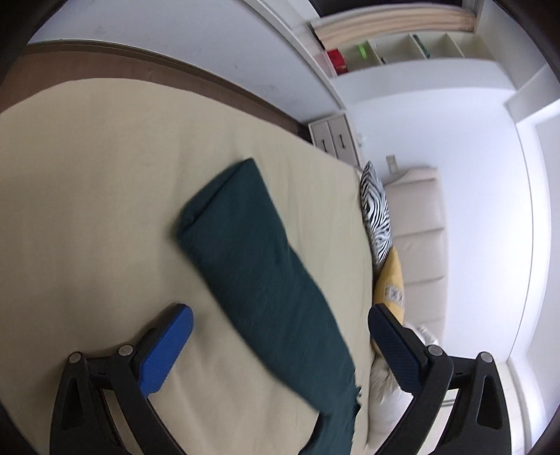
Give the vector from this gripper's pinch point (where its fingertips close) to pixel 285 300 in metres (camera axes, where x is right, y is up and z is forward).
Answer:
(0.004, -0.017, 0.058)

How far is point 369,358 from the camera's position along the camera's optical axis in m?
0.706

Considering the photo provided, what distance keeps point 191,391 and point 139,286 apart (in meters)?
0.070

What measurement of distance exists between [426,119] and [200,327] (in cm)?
248.5

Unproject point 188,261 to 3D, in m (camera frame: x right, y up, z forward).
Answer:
(-0.053, -0.011, 0.114)

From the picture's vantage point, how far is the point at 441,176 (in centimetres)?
168.2

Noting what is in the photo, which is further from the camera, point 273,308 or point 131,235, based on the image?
point 273,308

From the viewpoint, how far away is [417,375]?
58 mm

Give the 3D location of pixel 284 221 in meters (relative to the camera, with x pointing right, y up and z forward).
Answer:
(0.003, 0.022, 0.217)

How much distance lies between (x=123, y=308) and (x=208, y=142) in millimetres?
117

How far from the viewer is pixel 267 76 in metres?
1.047

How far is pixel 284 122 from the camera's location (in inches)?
66.51

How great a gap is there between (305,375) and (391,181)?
2.129 meters

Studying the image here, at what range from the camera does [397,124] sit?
1717mm

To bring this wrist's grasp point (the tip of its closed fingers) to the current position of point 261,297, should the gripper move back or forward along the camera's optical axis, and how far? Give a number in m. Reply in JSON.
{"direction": "forward", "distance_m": 0.030}

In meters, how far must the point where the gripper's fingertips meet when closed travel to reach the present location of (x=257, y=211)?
0.070

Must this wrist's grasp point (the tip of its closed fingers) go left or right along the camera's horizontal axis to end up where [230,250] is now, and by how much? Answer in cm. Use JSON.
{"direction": "left", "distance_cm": 3.3}

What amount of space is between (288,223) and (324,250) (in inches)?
4.54

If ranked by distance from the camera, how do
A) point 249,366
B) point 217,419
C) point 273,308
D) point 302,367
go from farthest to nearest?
point 302,367
point 273,308
point 249,366
point 217,419

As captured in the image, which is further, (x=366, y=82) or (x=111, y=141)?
(x=366, y=82)

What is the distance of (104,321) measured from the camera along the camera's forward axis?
0.215ft

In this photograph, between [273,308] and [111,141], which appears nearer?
[111,141]

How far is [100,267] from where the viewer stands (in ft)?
0.223

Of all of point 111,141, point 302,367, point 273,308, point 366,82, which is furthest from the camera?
point 366,82

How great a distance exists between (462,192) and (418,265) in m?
0.958

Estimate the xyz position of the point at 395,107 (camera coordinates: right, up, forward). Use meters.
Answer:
(1.169, 1.380, 1.648)

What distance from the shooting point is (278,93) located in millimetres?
1279
